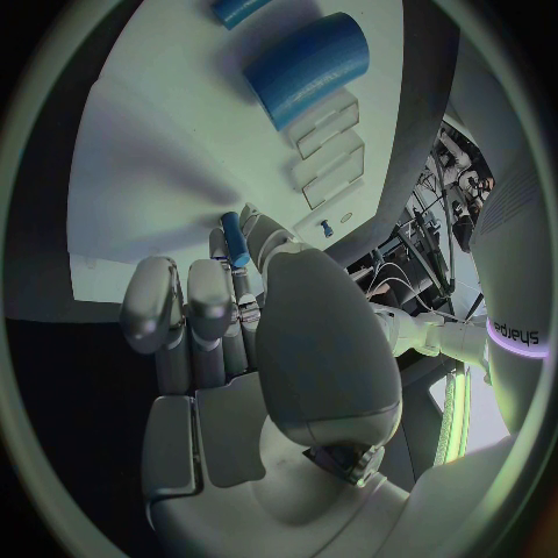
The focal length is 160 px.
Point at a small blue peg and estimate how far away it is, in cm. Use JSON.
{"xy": [235, 238], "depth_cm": 11.8}
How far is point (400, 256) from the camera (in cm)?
128.0
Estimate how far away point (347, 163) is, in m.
0.121
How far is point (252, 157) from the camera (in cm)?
10.6
